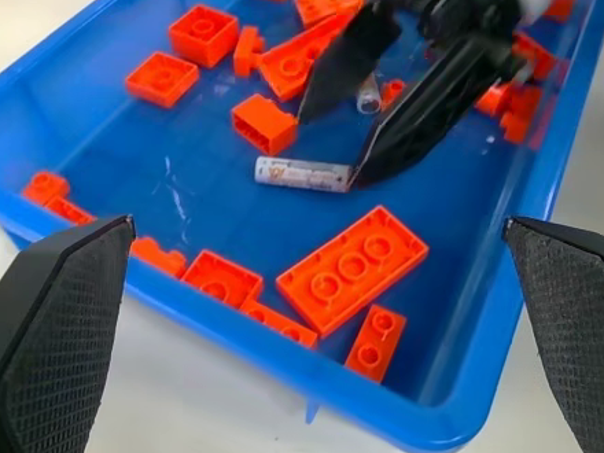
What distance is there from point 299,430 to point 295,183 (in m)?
0.112

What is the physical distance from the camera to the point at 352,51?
0.888ft

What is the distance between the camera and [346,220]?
0.254 m

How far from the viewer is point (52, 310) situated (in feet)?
0.219

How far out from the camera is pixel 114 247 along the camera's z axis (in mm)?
91

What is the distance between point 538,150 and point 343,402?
0.116 m

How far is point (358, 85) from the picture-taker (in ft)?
0.917

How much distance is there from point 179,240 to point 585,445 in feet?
0.631

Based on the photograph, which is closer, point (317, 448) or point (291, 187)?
point (317, 448)

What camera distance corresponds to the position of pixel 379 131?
22.6 cm

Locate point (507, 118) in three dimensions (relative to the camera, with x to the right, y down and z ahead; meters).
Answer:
(0.103, -0.054, 0.273)

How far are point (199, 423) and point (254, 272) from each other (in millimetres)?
66

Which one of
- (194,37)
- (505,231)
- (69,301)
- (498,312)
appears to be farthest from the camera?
(194,37)

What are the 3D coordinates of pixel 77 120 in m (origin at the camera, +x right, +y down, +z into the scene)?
(-0.117, -0.055, 0.272)

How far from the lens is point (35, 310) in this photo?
65 millimetres

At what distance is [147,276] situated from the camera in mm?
179

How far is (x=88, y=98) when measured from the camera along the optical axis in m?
0.273

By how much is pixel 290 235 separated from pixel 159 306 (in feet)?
0.289

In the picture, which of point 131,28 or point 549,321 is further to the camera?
point 131,28

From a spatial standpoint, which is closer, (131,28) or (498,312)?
(498,312)

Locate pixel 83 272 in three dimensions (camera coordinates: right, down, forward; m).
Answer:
(-0.031, 0.007, 0.076)

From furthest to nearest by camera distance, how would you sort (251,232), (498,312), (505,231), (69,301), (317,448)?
1. (251,232)
2. (317,448)
3. (498,312)
4. (505,231)
5. (69,301)

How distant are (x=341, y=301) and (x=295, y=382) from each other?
2.52 inches
